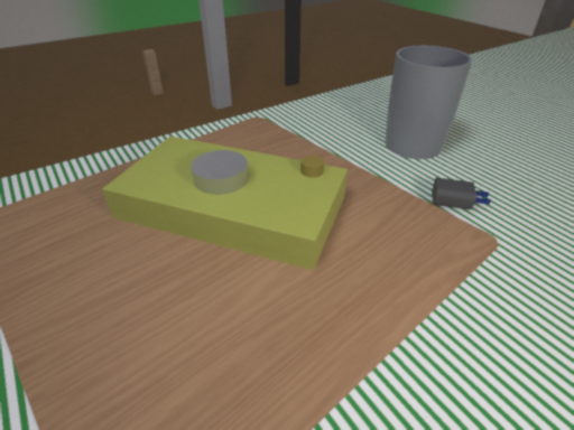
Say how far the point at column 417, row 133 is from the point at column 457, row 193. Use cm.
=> 10.2
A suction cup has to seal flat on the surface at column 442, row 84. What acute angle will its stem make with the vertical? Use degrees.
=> 89
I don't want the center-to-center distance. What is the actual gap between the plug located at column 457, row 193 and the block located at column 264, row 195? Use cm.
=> 9.2
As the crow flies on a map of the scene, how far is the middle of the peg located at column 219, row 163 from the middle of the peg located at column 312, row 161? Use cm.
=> 9.1
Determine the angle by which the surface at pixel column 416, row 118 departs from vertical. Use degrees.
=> 2
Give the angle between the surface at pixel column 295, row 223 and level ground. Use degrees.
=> 0
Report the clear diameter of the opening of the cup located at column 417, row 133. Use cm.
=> 7.6
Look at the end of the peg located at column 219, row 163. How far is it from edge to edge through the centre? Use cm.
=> 5.4
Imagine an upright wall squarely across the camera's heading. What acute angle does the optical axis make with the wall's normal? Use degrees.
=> 39
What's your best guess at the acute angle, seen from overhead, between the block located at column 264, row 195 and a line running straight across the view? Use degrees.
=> 20
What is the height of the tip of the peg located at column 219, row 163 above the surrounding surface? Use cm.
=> 1.7
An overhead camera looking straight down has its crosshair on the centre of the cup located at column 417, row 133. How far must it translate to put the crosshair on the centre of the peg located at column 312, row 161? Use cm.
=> 18.6
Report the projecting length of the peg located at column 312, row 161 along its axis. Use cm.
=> 1.2
